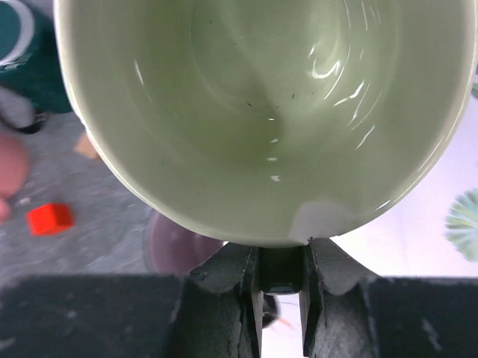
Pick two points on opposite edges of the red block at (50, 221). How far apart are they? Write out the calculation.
Actual size ≈ 3.0 cm
Opposite edges: (44, 204), (54, 233)
Apparent size = sqrt((54 - 44)^2 + (233 - 204)^2) = 31 px
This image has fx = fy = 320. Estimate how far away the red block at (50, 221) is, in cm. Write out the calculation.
Depth = focal length * actual size / apparent size = 320 * 3.0 / 31 = 31.0 cm
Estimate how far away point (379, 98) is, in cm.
12.0
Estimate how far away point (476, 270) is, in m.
0.296
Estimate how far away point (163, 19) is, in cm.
11.2
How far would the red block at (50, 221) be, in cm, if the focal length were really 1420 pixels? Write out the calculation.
Depth = focal length * actual size / apparent size = 1420 * 3.0 / 31 = 137.4 cm
